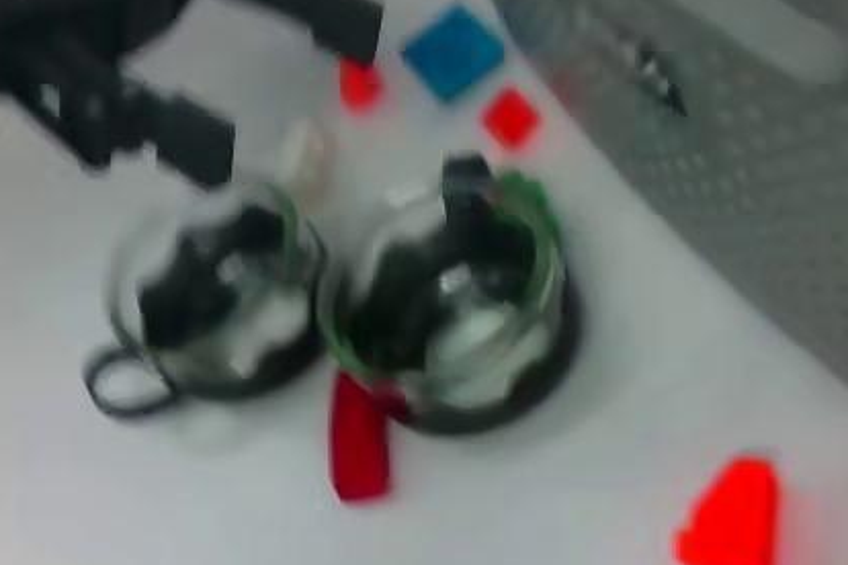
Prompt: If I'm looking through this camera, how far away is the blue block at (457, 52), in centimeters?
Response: Somewhere near 47.7 cm.

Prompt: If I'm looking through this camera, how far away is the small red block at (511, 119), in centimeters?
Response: Somewhere near 44.9 cm.

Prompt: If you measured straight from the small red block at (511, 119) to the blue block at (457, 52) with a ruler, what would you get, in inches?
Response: approx 1.8 in

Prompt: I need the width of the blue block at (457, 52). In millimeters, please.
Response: It's about 31 mm across.

